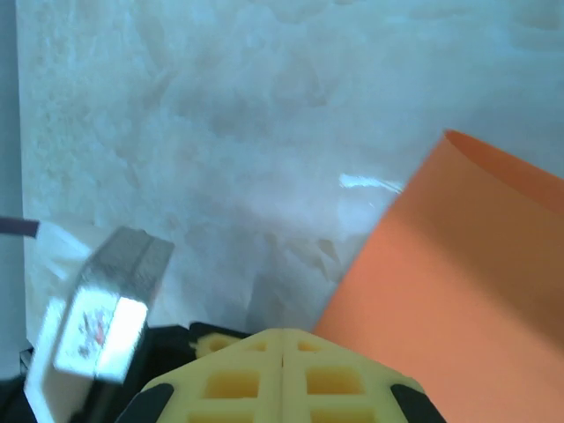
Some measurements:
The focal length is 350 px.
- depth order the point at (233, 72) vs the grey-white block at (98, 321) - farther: The point at (233, 72)
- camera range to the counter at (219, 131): 211 mm
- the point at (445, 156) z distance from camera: 132 mm
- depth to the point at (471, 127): 126 mm
